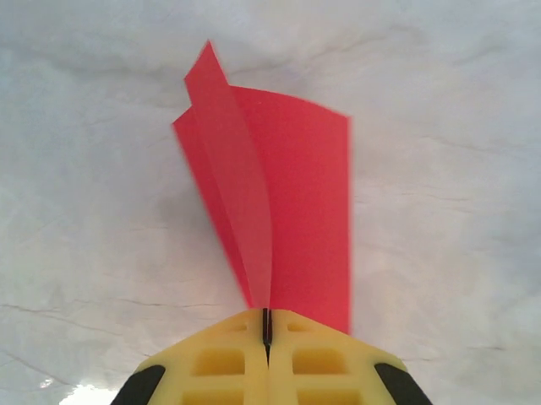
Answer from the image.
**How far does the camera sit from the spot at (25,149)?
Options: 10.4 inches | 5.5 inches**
5.5 inches

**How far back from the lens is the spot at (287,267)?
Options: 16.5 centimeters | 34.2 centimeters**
16.5 centimeters

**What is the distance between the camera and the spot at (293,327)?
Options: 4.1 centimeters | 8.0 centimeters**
8.0 centimeters

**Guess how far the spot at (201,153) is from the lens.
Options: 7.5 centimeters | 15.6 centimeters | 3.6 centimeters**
15.6 centimeters

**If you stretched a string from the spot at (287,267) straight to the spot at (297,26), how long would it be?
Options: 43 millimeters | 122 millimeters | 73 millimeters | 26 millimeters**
122 millimeters

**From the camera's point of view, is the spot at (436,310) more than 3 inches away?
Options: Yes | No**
Yes

